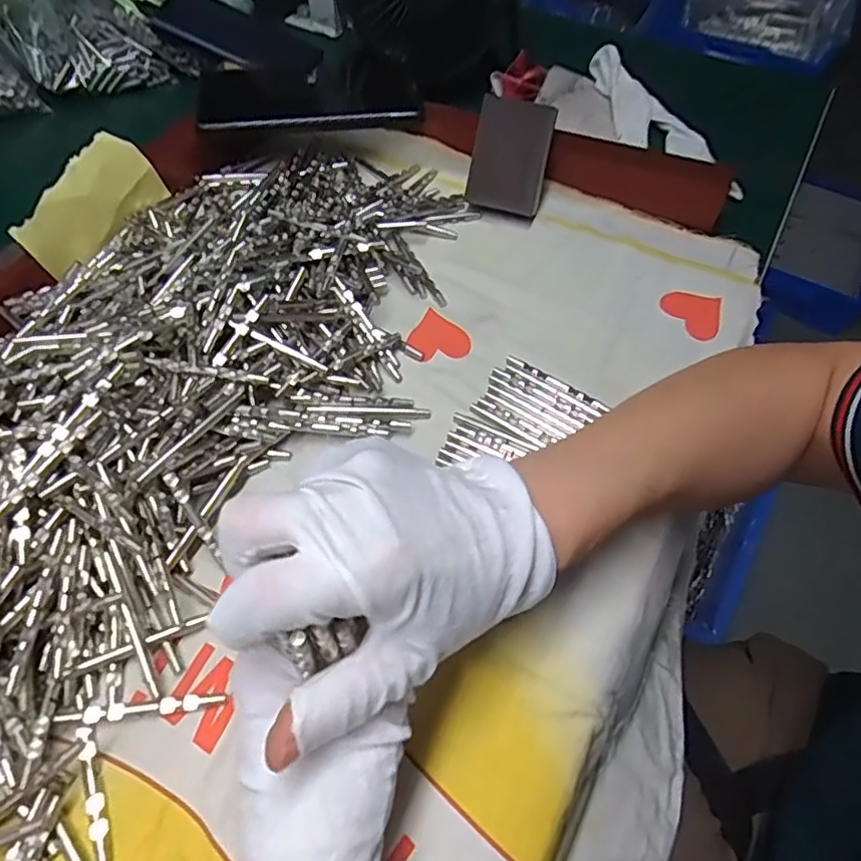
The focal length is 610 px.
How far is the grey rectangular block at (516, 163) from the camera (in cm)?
42.9
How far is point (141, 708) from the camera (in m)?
0.261
